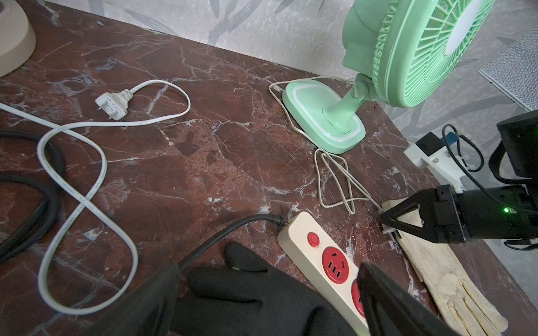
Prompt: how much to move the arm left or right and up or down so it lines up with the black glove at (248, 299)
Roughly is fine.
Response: The move is 2 cm left and 10 cm down.

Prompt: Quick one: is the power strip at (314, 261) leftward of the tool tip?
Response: No.

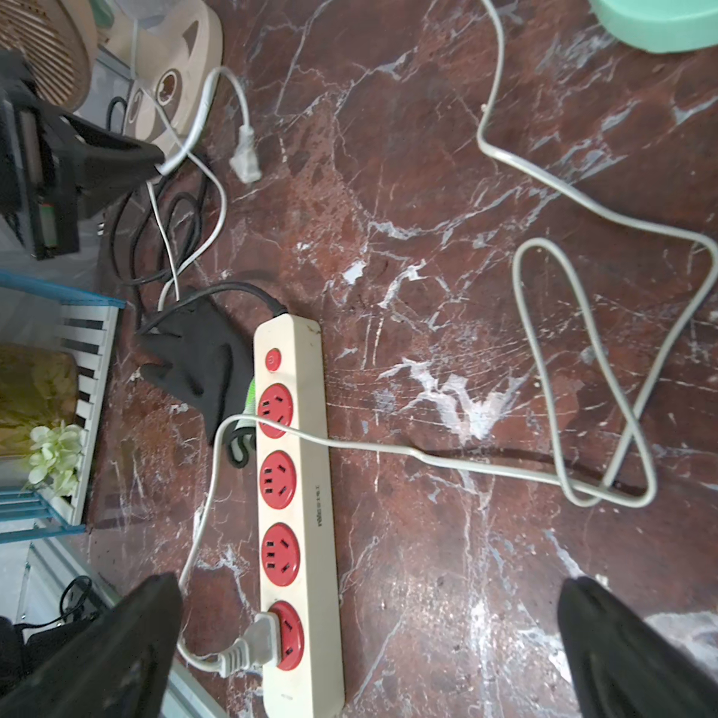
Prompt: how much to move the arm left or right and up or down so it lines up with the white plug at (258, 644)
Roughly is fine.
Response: The move is 7 cm left and 17 cm down.

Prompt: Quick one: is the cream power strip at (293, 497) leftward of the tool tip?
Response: Yes.

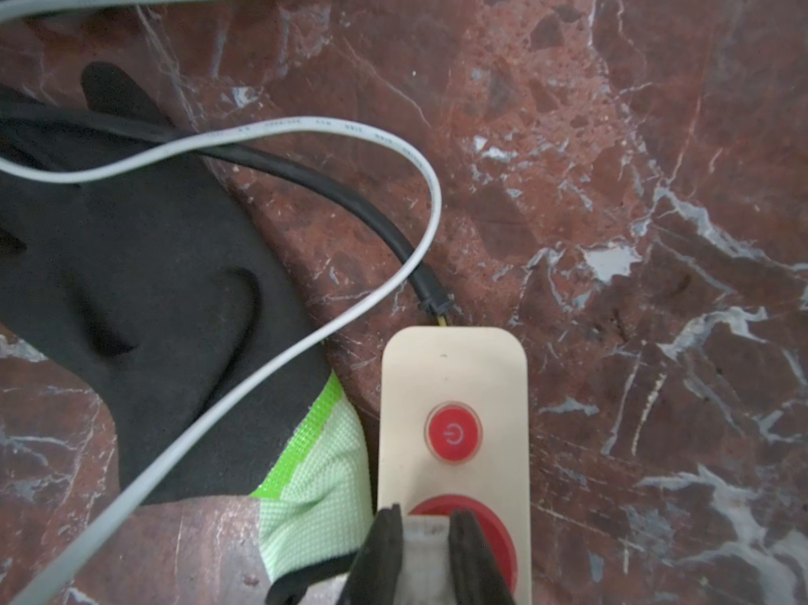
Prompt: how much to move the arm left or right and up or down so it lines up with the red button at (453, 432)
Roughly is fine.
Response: The move is 1 cm right and 1 cm up.

